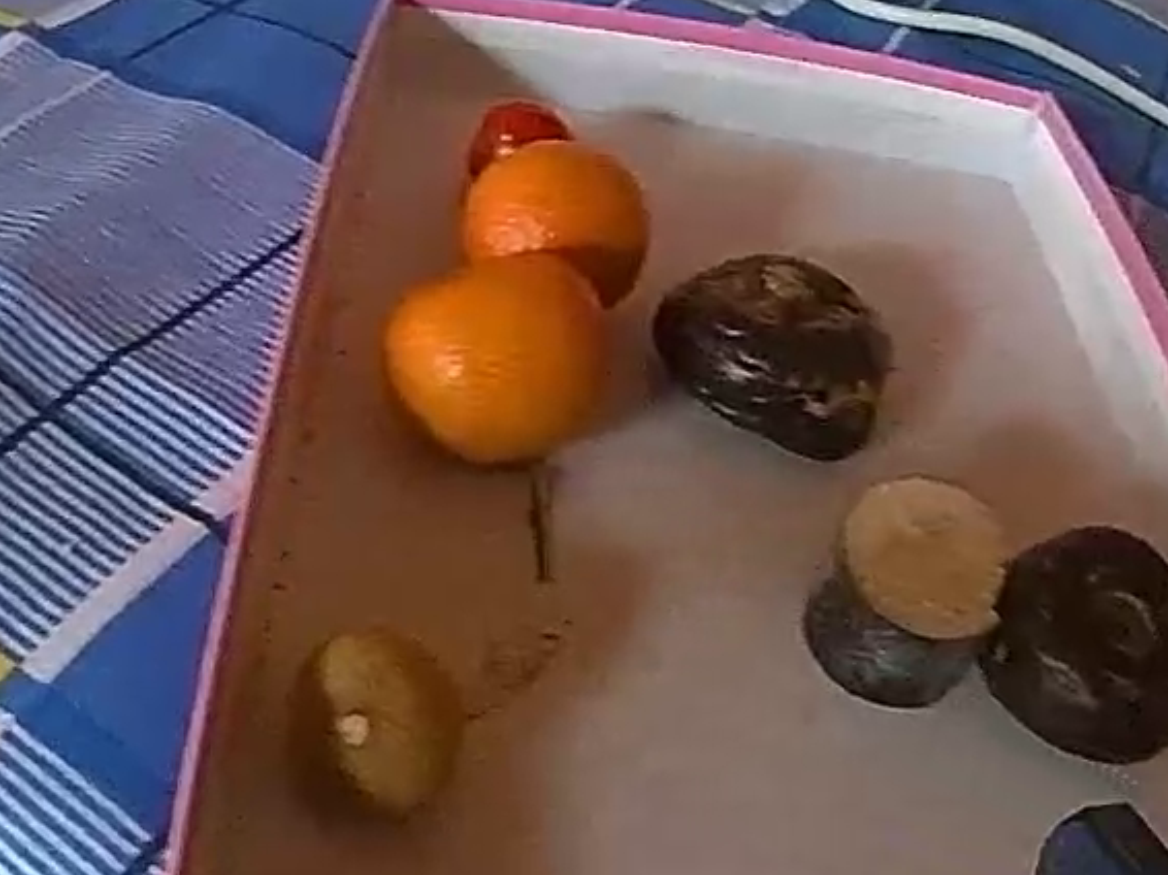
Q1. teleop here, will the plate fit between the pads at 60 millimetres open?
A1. not in the image

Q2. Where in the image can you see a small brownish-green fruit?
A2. (374, 723)

